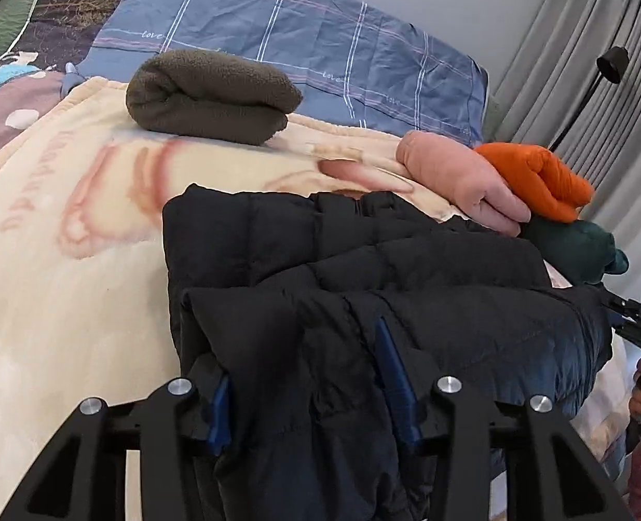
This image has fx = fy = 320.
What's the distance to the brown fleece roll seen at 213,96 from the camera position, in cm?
39.3
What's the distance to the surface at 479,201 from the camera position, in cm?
51.1
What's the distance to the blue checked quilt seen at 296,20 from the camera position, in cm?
86.4
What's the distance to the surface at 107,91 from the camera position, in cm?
51.0
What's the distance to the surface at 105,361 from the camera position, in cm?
16.2
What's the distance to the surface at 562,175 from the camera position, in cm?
49.9
